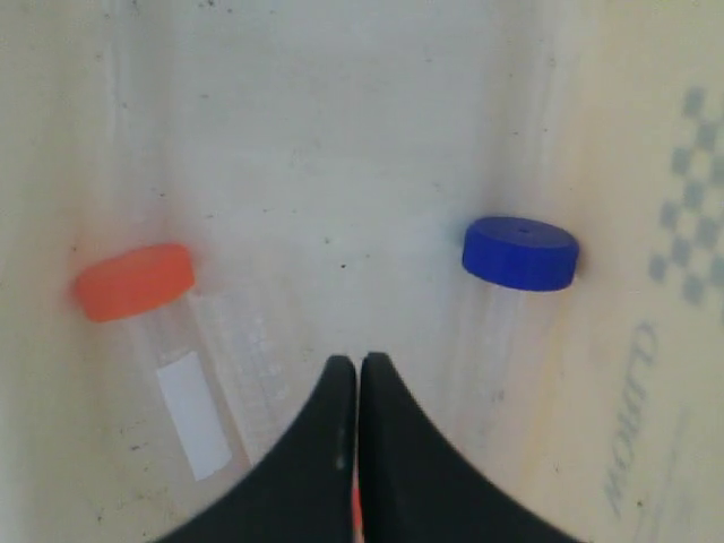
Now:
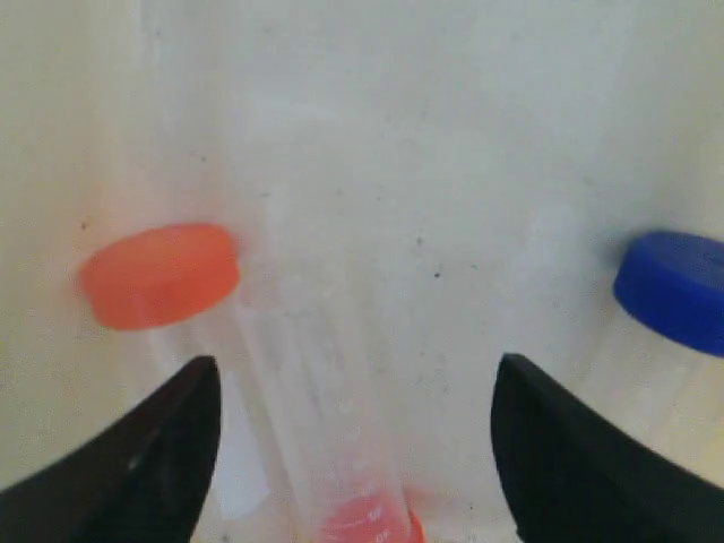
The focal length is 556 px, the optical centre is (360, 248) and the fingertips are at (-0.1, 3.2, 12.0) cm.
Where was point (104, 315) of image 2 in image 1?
[92, 312]
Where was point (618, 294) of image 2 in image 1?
[464, 263]
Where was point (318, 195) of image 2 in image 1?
[251, 213]
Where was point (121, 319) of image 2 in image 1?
[105, 313]
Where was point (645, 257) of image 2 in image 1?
[478, 233]
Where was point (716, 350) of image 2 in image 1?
[531, 287]
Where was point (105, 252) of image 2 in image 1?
[93, 267]
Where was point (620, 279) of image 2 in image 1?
[465, 252]
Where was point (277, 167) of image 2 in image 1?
[219, 196]
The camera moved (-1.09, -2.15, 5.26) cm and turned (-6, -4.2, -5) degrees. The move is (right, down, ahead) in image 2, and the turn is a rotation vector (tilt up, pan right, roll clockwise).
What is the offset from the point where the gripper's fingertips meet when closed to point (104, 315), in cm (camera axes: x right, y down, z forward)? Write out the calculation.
Match in image 1: (92, 312)
Lens distortion: small
Corrected for the turn = (92, 312) rotated by (6, 4.2, 5) degrees = (140, 231)
Disparity in y = 231 − 315 = -84 px
Pixels from centre = 231 − 248 = -17 px
Depth = (focal length × move down − pixels from centre × move ahead) / disparity = (556 × (-2.15) − (-17) × 5.26) / (-84) = (-1195.4 − (-89.42)) / (-84) = -1105.98 / (-84) = 13.2 cm
Right of the camera = (x − centre x) × depth / focal length = (104 − 360) × 13.2 / 556 = -6.1 cm
Down from the camera = (y − centre y) × depth / focal length = (315 − 248) × 13.2 / 556 = 1.6 cm
From the fingertips = (right, down, depth) − fingertips = (-6.1, 1.6, 13.2) − (-0.1, 3.2, 12.0) = (-6.0, -1.6, 1.2) cm
Between the fingers? no
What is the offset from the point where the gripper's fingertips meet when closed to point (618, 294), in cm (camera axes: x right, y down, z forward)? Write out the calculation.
Match in image 1: (464, 263)
Lens distortion: small
Corrected for the turn = (464, 263) rotated by (6, 4.2, 5) degrees = (508, 215)
Disparity in x = 508 − 618 = -110 px
Pixels from centre = 508 − 360 = 148 px
Depth = (focal length × move right − pixels from centre × move ahead) / disparity = (556 × (-1.09) − 148 × 5.26) / (-110) = (-606.04 − 778.48) / (-110) = -1384.52 / (-110) = 12.6 cm
Right of the camera = (x − centre x) × depth / focal length = (618 − 360) × 12.6 / 556 = 5.8 cm
Down from the camera = (y − centre y) × depth / focal length = (294 − 248) × 12.6 / 556 = 1.0 cm
From the fingertips = (right, down, depth) − fingertips = (5.8, 1.0, 12.6) − (-0.1, 3.2, 12.0) = (5.9, -2.2, 0.6) cm
Between the fingers? no
